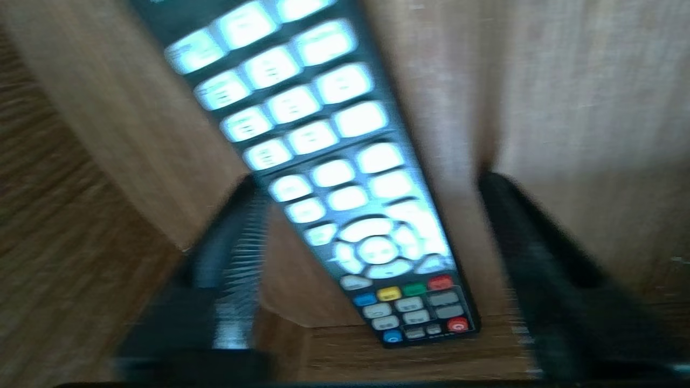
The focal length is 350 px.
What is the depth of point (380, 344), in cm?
18.0
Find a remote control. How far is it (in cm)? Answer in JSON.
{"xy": [274, 58], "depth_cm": 8.0}
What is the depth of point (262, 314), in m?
0.188
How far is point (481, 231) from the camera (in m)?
0.138
